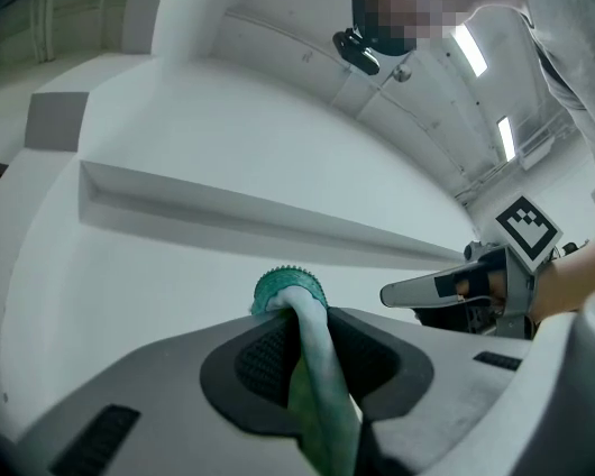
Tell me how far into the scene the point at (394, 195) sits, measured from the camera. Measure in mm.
1098 millimetres
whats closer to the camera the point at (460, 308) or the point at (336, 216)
The point at (460, 308)
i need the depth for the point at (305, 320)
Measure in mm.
99 millimetres
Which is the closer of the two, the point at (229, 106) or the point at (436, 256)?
The point at (229, 106)
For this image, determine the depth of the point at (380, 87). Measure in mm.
1312 millimetres
